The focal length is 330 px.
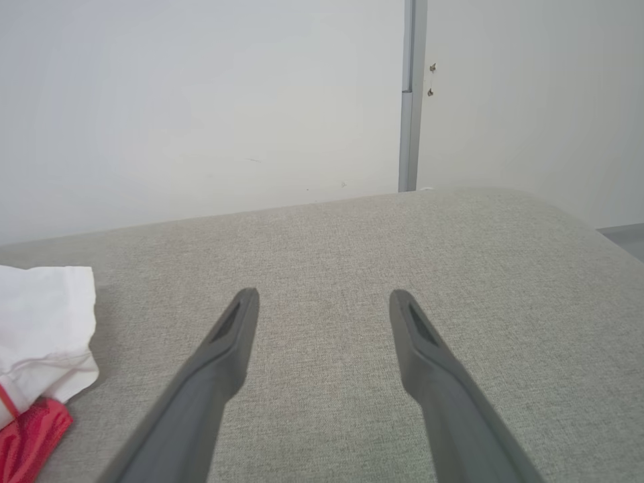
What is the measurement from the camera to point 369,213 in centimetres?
37.6

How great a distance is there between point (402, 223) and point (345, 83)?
279mm

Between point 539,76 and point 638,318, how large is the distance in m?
0.545

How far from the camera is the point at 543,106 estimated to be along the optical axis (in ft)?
2.071

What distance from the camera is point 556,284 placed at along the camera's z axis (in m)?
0.259

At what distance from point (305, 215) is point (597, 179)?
0.729 m

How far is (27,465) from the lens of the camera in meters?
0.158

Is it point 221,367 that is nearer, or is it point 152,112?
point 221,367

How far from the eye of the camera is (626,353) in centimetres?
20.3

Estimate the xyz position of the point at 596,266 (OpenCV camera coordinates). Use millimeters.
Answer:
(228, 21, 275)

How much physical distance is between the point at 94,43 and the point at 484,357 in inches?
22.59

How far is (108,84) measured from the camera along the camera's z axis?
46.2cm

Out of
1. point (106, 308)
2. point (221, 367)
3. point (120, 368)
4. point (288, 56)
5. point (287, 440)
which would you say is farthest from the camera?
point (288, 56)

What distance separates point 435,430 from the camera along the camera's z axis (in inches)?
2.76

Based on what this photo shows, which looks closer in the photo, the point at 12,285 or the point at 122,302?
the point at 12,285

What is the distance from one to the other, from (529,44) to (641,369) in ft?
1.927

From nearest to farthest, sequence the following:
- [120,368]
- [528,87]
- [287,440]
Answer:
1. [287,440]
2. [120,368]
3. [528,87]

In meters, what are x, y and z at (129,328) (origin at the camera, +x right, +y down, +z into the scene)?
(-0.144, 0.065, 0.247)

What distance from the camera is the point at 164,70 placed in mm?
464

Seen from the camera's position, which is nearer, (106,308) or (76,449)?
(76,449)

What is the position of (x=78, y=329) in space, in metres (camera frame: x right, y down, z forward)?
(-0.158, 0.058, 0.213)

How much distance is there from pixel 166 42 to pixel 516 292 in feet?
1.683

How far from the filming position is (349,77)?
0.509 m
